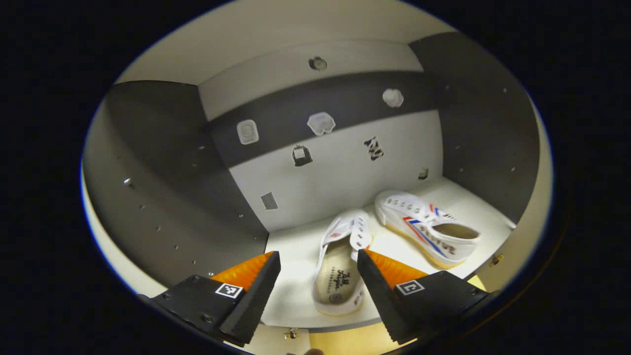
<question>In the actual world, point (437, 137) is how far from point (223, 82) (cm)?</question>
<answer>48.6</answer>
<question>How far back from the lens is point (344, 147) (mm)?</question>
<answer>286</answer>
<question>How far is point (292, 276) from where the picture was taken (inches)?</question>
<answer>8.9</answer>
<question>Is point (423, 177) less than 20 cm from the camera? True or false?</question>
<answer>false</answer>
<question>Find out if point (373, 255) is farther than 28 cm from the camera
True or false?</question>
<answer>false</answer>
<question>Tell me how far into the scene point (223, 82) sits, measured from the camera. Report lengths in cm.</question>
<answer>21.0</answer>
